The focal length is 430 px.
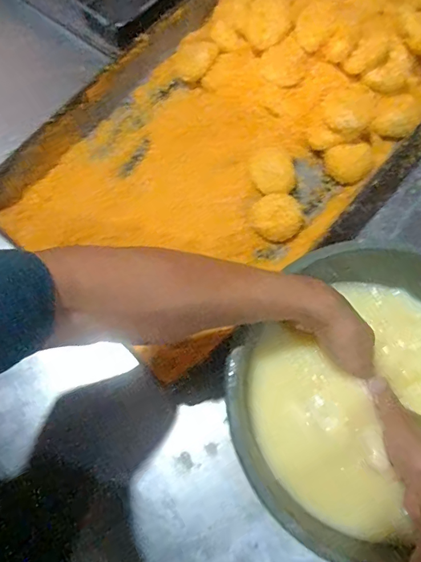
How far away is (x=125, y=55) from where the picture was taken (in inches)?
23.19

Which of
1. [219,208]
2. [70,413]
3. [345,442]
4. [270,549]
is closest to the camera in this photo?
[345,442]

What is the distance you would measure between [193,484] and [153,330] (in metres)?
0.248

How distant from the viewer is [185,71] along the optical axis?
631 mm

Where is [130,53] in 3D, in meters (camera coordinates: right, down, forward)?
(-0.111, -0.316, 0.591)

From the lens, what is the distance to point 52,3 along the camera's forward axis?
2.260 ft

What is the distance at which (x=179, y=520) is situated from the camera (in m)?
0.471

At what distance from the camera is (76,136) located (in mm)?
597

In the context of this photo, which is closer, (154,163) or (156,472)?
(156,472)

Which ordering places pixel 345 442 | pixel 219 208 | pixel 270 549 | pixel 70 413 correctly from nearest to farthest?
pixel 345 442
pixel 270 549
pixel 70 413
pixel 219 208

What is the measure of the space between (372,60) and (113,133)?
36.1cm

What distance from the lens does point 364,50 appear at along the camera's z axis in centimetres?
53.9

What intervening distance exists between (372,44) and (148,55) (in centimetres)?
30.5

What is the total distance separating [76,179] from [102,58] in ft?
0.827

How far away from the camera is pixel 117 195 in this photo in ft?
1.904

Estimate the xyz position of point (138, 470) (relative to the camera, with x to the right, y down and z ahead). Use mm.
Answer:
(-81, 214, 480)

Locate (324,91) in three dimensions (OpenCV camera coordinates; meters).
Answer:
(0.153, -0.253, 0.570)

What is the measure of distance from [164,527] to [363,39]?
0.625m

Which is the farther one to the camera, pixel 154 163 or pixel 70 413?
pixel 154 163

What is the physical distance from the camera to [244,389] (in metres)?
0.446

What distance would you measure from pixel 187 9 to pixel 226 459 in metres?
0.619

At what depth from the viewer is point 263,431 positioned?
1.427 feet

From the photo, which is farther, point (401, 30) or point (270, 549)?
point (401, 30)
